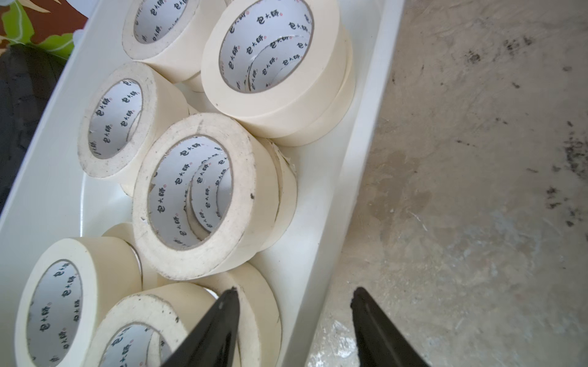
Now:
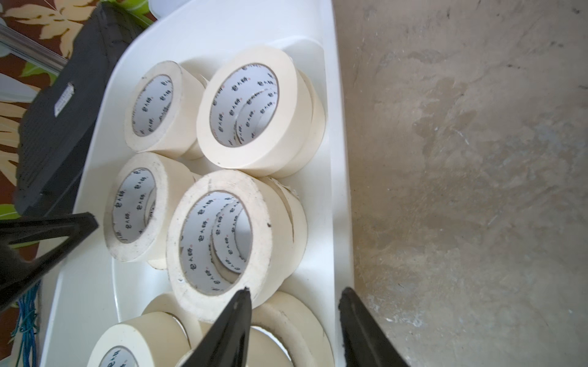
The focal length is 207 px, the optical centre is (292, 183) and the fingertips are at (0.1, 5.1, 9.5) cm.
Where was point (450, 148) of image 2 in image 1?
[408, 235]
